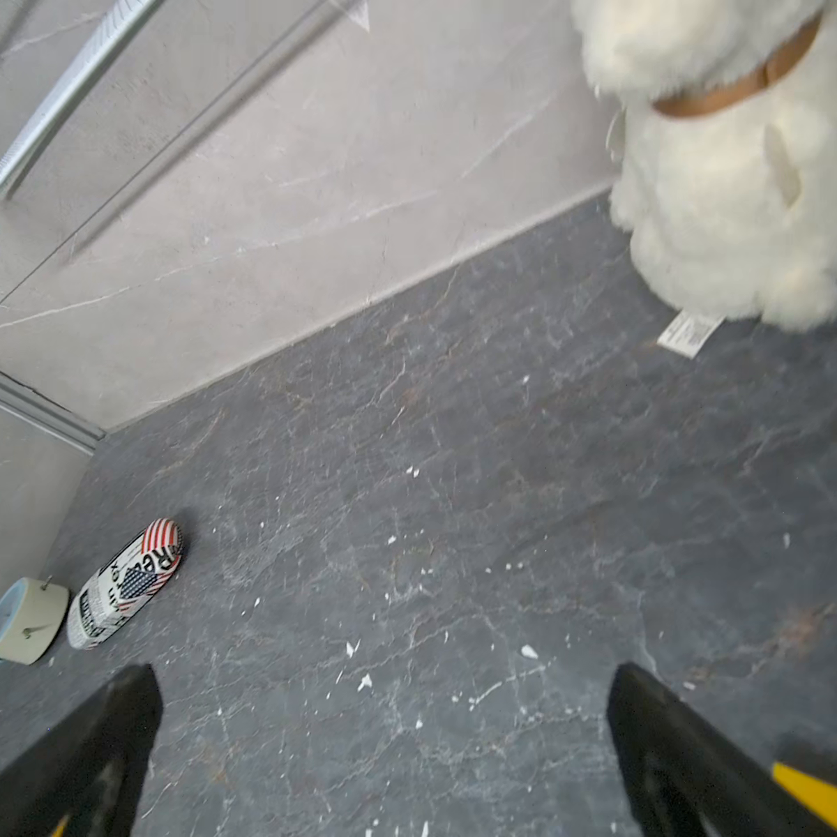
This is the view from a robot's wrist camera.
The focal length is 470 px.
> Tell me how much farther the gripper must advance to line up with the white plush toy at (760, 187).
Around 185 millimeters forward.
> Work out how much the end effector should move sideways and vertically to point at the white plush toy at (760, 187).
175 millimeters right and 81 millimeters up, then it's aligned.
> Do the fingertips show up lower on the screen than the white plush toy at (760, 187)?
Yes.
